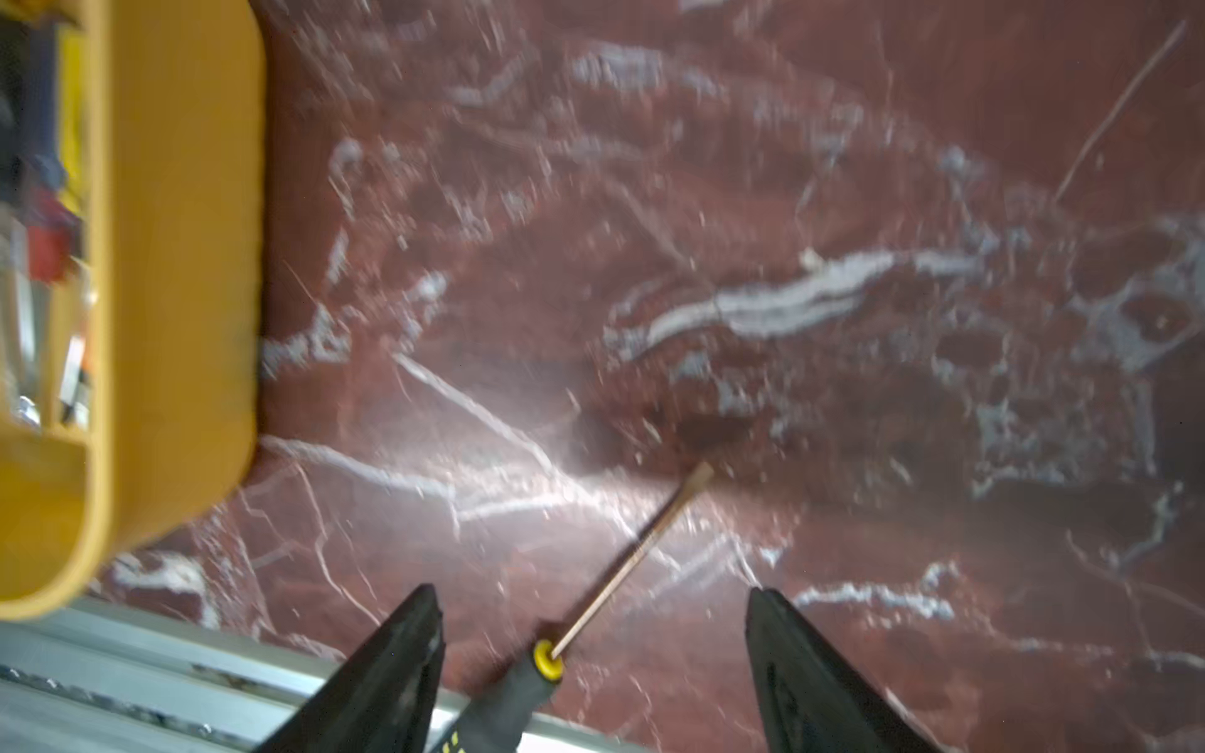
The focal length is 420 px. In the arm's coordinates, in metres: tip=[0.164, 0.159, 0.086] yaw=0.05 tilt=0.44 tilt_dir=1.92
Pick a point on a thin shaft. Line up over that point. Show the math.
Thin shaft: at (626, 562)
Where the gripper would land: (622, 494)
Error right in the picture ~ 0.002 m
Error up in the picture ~ -0.027 m
Picture right, in the arm's axes = (cos(yaw), sin(yaw)) = (cos(0.05), sin(0.05)) = (0.999, 0.050)
Picture up, in the arm's axes = (-sin(yaw), cos(yaw)) = (-0.050, 0.999)
Move = error right * picture right + error up * picture up = 0.002 * (0.999, 0.050) + (-0.027) * (-0.050, 0.999) = (0.003, -0.027) m
Target = tip + move = (0.164, 0.159) + (0.003, -0.027) = (0.167, 0.132) m
Length of the move = sqrt(0.003**2 + (-0.027)**2) = 0.027 m
Already lined up (within 0.02 m)? 0.027 >= 0.02, so no
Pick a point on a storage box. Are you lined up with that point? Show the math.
Storage box: at (177, 261)
Where the gripper would land: (622, 494)
Error right in the picture ~ -0.148 m
Error up in the picture ~ 0.083 m
Picture right, in the arm's axes = (cos(yaw), sin(yaw)) = (cos(0.05), sin(0.05)) = (0.999, 0.050)
Picture up, in the arm's axes = (-sin(yaw), cos(yaw)) = (-0.050, 0.999)
Move = error right * picture right + error up * picture up = -0.148 * (0.999, 0.050) + 0.083 * (-0.050, 0.999) = (-0.152, 0.076) m
Target = tip + move = (0.164, 0.159) + (-0.152, 0.076) = (0.012, 0.235) m
Length of the move = sqrt((-0.152)**2 + 0.076**2) = 0.170 m
Lined up (within 0.02 m)? 0.170 >= 0.02, so no
